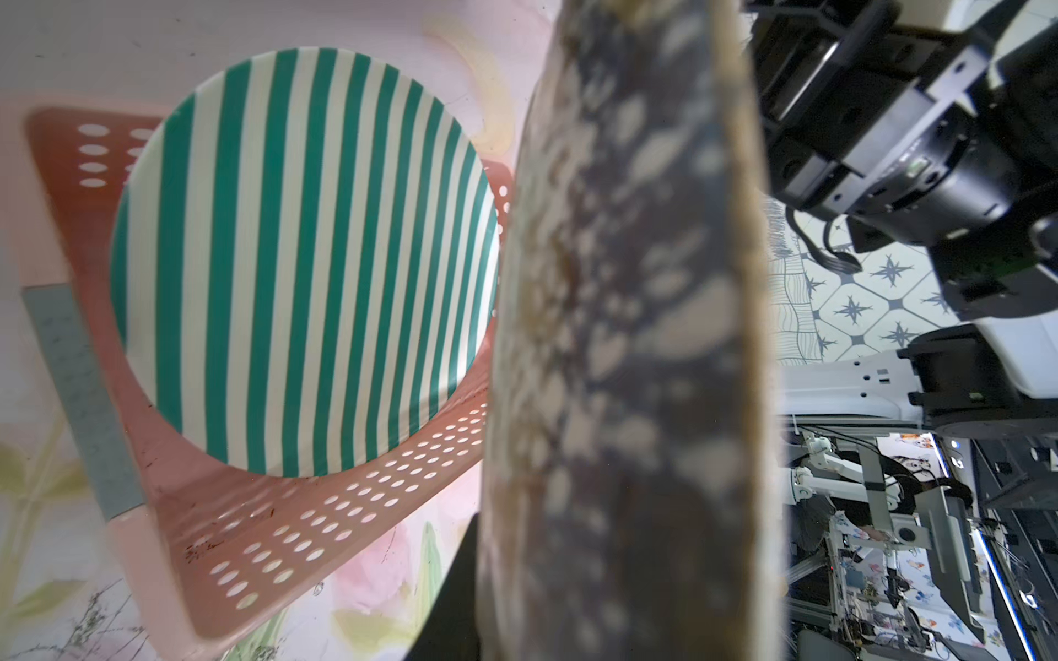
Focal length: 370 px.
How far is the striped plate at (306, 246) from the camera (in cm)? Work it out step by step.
True span ≈ 22.5 cm
Edge pixels: (283, 475), (325, 48)
Span in pixels = √((325 − 283)² + (475 − 48)²) = 429 px
Distance = focal length × true span ÷ span in pixels = 370 × 22.5 ÷ 429 = 19.4 cm
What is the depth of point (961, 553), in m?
0.545
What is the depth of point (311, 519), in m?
0.218
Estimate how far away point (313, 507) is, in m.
0.228
